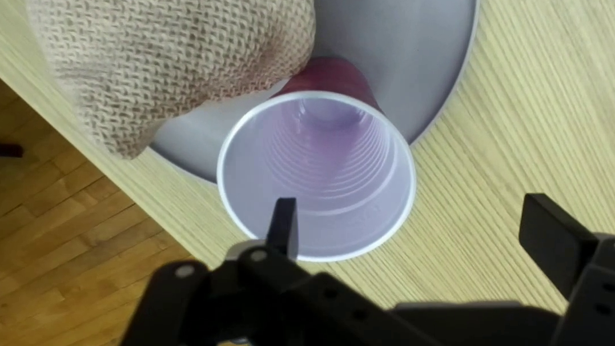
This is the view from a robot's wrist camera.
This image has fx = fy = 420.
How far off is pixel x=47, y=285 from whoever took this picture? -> 1.498 m
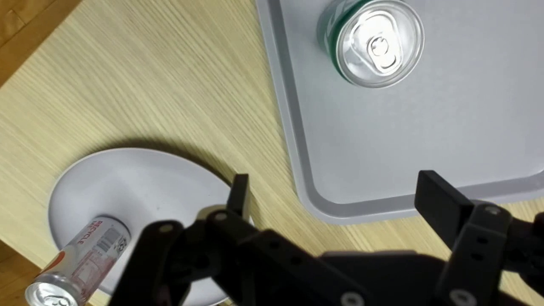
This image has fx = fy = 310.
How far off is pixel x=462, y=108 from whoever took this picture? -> 0.314 m
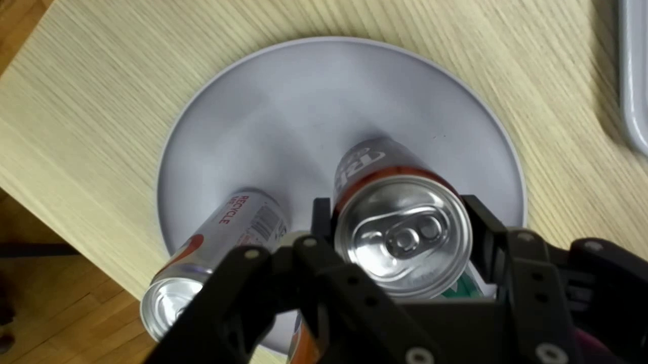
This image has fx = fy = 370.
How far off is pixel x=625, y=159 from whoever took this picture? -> 0.246 m
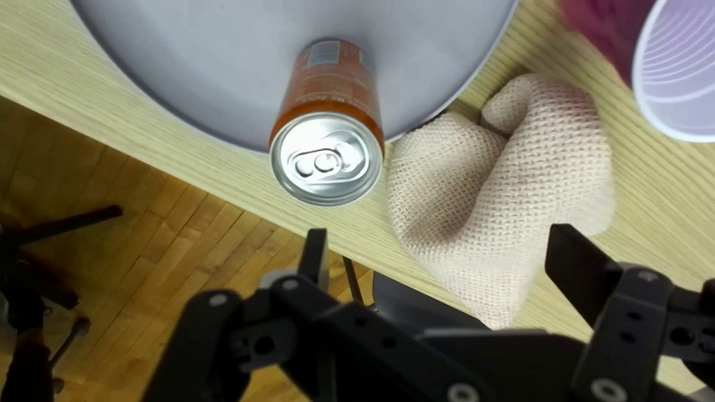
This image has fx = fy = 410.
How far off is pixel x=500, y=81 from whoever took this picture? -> 0.282 m
